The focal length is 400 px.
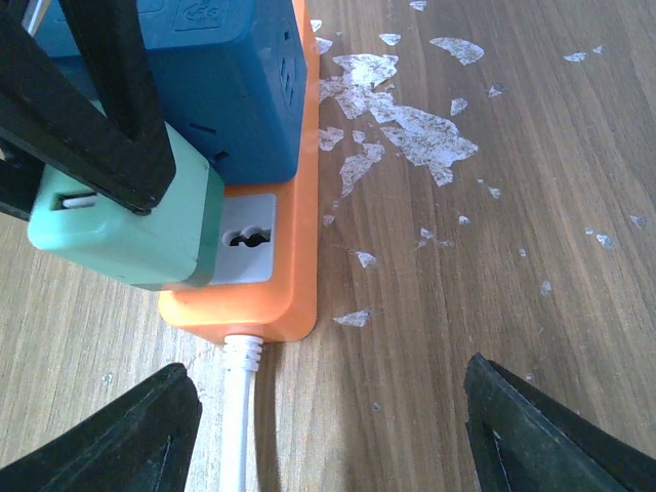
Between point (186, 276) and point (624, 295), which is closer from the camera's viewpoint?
point (186, 276)

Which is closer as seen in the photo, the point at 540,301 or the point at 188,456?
the point at 188,456

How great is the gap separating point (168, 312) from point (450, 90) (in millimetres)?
155

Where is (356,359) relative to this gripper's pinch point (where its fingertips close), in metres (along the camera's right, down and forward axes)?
(0.009, 0.008, 0.052)

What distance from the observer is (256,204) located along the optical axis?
5.70 inches

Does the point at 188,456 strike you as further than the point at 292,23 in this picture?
No

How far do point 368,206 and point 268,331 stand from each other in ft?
0.22

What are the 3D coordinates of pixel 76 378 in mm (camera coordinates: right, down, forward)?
(-106, 55, 166)

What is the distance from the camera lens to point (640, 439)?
0.403 ft

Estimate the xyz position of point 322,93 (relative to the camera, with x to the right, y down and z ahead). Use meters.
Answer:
(-0.004, -0.077, 0.201)

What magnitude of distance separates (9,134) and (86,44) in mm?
27

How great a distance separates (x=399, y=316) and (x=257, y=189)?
0.07m

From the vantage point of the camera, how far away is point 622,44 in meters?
0.18

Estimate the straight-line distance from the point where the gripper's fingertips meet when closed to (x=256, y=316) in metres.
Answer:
0.04

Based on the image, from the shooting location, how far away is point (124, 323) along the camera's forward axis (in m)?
0.17

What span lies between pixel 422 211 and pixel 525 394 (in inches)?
4.05

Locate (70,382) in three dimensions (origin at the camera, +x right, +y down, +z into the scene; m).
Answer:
(-0.108, 0.056, 0.166)

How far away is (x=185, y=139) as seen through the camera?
0.383ft

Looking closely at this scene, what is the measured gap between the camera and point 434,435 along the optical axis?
13.4 centimetres

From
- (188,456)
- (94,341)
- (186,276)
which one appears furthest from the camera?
(94,341)

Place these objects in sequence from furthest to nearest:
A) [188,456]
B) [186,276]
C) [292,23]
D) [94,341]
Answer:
[94,341] → [292,23] → [186,276] → [188,456]

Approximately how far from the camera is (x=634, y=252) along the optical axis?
0.14 meters

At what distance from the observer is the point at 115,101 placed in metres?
0.08

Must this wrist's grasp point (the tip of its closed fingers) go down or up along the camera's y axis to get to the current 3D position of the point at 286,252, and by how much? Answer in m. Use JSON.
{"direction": "up", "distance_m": 0.031}

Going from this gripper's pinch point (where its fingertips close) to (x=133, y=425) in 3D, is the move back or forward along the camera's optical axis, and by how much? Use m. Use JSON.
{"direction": "back", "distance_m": 0.030}

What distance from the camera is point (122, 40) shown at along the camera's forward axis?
79 mm

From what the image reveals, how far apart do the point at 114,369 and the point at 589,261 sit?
0.19m
